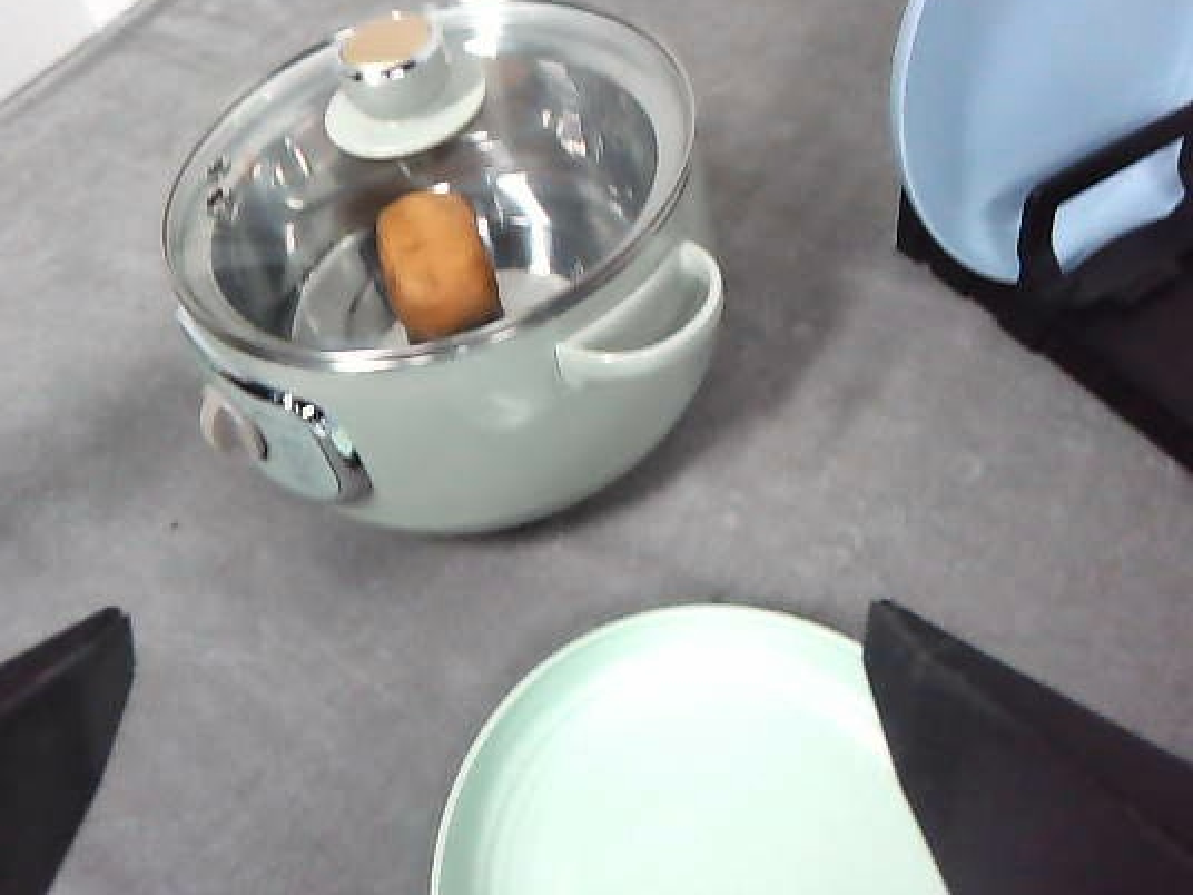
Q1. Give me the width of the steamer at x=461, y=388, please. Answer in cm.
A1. 22.1 centimeters.

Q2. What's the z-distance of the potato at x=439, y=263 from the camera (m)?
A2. 0.460 meters.

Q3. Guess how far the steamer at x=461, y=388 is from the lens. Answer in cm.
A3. 37.9 centimeters.

